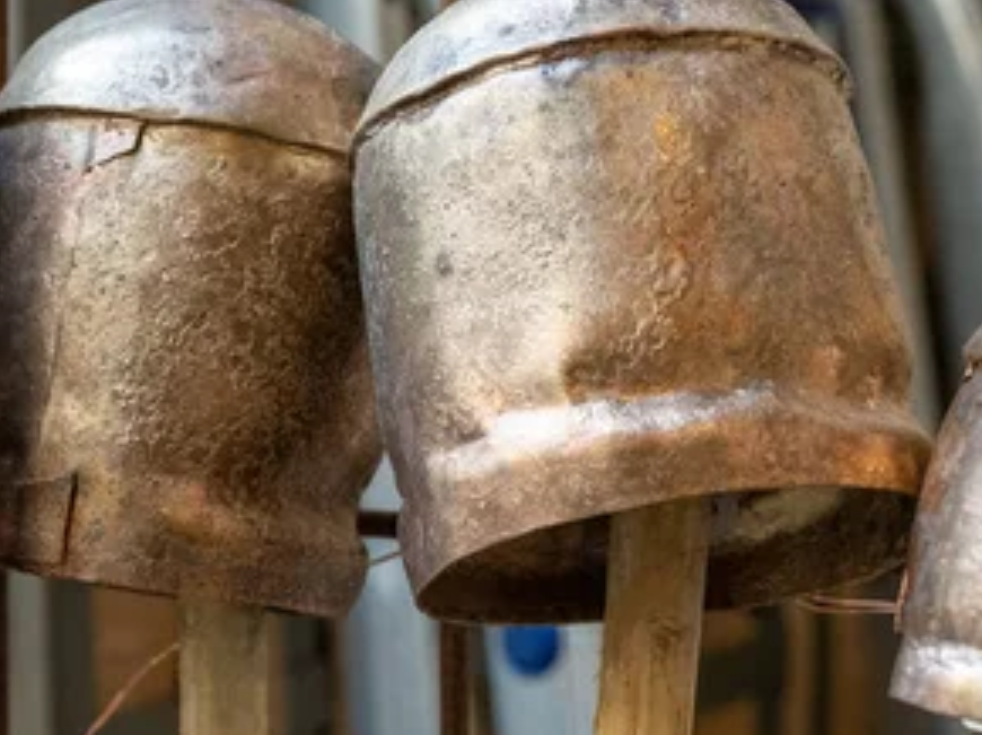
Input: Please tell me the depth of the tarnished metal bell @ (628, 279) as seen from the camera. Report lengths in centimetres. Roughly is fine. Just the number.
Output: 58
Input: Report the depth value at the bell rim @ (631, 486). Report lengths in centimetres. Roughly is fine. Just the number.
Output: 57
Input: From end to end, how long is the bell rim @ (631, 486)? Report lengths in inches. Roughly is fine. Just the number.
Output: 4
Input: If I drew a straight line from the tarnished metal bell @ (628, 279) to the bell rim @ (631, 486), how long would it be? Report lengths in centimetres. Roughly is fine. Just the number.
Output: 4
